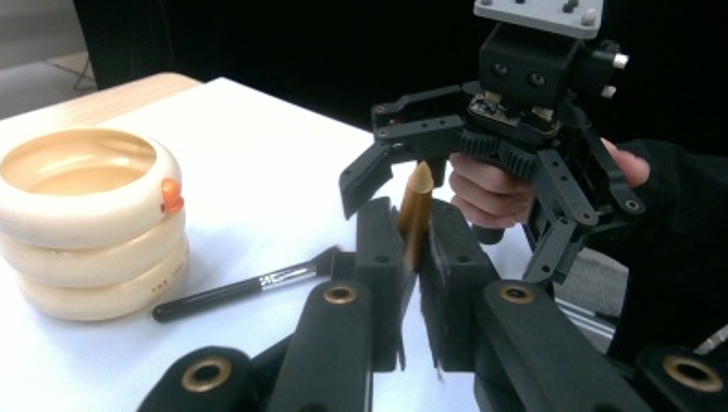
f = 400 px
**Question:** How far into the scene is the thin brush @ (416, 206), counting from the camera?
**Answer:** 93 millimeters

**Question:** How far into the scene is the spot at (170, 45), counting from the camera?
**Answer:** 1332 millimeters

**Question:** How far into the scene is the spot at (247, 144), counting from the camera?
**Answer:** 476 millimeters

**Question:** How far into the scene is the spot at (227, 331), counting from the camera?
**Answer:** 277 millimeters

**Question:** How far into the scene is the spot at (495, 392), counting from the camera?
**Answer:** 72 millimeters

